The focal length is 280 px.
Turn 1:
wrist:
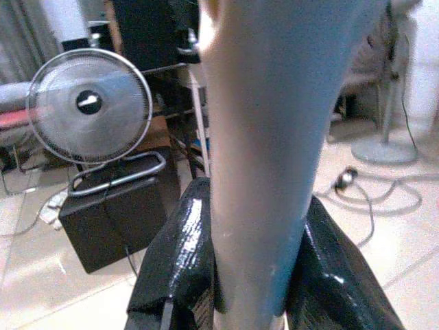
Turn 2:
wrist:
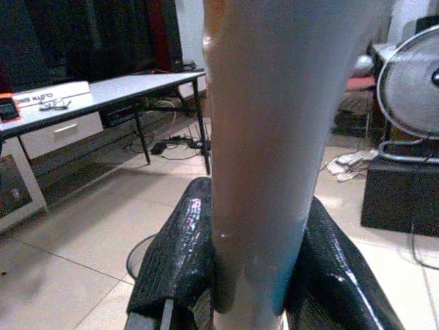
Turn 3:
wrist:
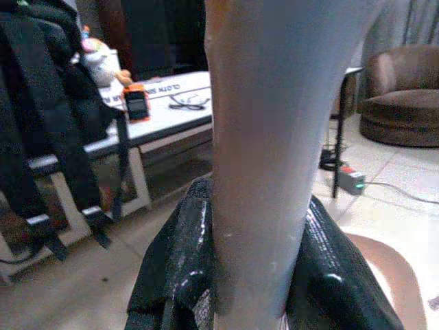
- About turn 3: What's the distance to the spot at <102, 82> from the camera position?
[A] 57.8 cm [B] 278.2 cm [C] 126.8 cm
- [A]
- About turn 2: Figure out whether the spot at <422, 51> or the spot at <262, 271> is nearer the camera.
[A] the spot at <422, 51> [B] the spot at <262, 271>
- [B]
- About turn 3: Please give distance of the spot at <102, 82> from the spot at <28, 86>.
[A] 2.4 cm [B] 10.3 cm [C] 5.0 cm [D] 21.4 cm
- [D]
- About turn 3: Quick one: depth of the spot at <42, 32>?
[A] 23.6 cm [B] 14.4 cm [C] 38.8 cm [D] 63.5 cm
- [C]
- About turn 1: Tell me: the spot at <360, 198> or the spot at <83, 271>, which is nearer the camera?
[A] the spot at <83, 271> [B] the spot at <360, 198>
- [A]
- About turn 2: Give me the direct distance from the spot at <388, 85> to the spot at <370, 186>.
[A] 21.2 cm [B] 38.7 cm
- [B]
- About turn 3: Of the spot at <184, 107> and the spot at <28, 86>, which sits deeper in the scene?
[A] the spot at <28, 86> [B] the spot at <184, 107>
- [B]
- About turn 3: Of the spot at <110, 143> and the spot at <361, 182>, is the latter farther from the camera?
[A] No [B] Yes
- [B]
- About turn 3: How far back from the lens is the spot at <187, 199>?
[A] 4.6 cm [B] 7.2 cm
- [B]
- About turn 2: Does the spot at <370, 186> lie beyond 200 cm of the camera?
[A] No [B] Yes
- [A]
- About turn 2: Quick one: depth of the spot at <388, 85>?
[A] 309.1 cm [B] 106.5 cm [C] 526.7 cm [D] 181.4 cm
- [B]
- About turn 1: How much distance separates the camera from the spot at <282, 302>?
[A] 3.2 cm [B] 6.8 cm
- [B]
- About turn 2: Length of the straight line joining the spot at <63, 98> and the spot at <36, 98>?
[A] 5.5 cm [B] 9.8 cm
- [B]
